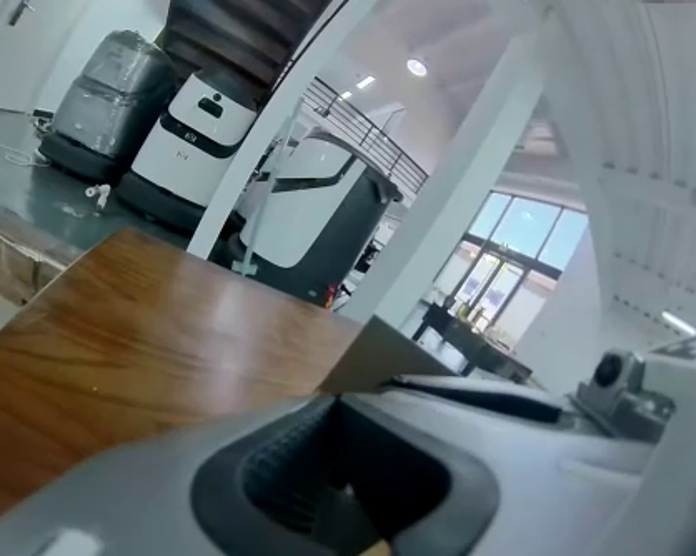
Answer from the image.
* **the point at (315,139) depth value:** 1256 millimeters
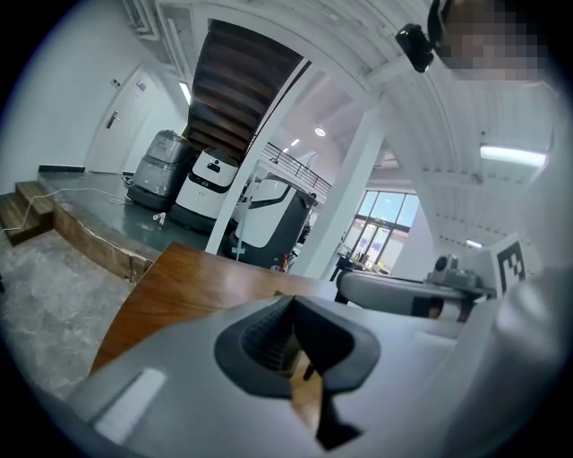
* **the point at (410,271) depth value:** 4007 millimeters
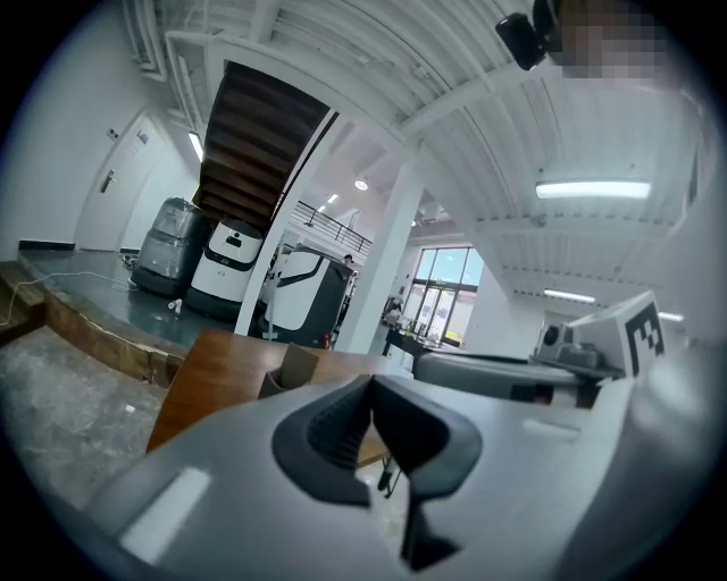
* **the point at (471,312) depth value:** 5523 millimeters
